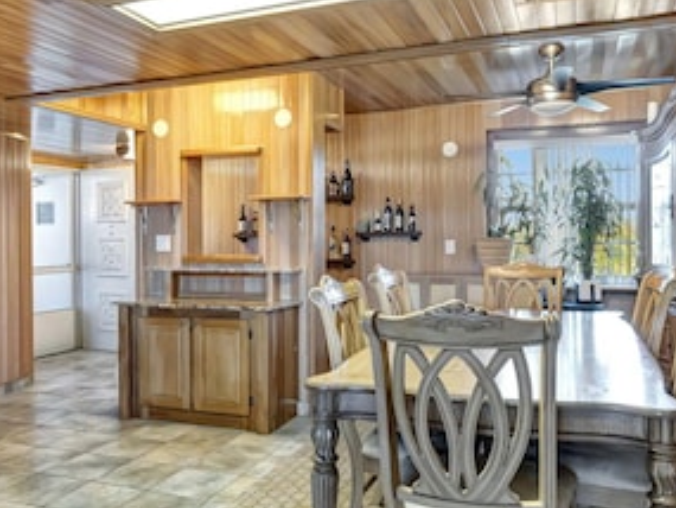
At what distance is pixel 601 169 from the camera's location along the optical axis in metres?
5.90

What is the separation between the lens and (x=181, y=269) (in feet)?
16.4

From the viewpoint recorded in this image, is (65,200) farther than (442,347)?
Yes

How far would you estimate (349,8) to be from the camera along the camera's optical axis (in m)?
2.79

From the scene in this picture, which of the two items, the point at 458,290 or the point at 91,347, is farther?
the point at 91,347

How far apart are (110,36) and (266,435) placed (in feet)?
8.89

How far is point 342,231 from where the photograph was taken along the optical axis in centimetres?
641

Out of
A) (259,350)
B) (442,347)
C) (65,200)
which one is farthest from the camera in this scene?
(65,200)

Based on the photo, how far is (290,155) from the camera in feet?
15.8

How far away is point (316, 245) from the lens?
4982 millimetres

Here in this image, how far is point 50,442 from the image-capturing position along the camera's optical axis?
4.27 metres

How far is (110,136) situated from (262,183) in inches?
87.5

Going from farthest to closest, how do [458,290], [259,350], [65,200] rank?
1. [65,200]
2. [458,290]
3. [259,350]

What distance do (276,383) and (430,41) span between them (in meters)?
2.52

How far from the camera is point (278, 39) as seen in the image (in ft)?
10.5

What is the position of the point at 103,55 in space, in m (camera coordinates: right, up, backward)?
(-1.22, 1.02, -3.38)

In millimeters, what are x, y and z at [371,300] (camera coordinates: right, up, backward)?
(300, -450, -6463)

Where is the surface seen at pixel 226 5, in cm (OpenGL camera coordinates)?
(-46, 101, -269)

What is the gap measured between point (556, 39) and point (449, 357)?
1.98 meters

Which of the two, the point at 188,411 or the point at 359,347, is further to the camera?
the point at 188,411

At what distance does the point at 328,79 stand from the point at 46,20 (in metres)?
2.60

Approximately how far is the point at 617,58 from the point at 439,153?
182 centimetres

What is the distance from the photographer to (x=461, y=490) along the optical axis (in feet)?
6.56
